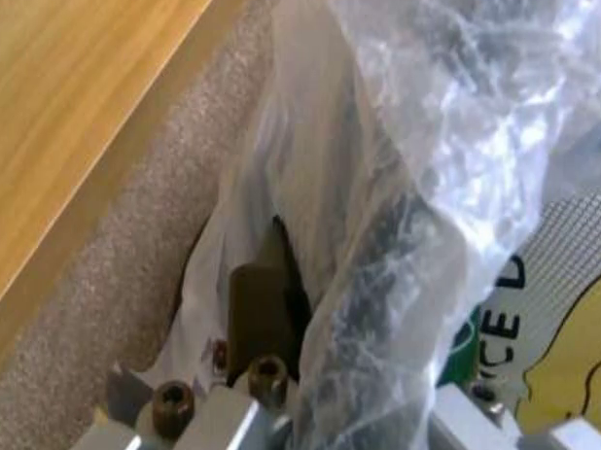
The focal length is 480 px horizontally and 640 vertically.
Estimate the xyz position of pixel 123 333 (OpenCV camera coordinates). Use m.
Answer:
(-0.123, 0.057, 0.315)

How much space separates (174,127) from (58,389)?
16.5cm

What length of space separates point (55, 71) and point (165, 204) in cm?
11.8

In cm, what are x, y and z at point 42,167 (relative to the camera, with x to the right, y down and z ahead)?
(-13.1, -2.2, 22.9)

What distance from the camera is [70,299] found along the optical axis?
30.6 cm

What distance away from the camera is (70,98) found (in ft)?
0.794

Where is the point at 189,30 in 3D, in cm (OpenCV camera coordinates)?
(-6.7, -8.7, 28.1)

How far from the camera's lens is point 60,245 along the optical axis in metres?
0.262

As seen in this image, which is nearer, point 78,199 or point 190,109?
point 78,199

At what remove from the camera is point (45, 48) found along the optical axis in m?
0.242

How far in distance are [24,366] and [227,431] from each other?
264 millimetres

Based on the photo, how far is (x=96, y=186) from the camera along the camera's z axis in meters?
0.265

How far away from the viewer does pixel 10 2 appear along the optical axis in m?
0.240

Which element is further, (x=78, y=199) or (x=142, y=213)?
(x=142, y=213)

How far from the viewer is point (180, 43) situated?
27.6 centimetres

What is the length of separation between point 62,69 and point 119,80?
1.16 inches

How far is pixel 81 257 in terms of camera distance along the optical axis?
31.5 cm

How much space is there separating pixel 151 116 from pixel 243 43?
0.126 metres

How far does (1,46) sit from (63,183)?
2.53 inches

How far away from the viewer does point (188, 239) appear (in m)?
0.347
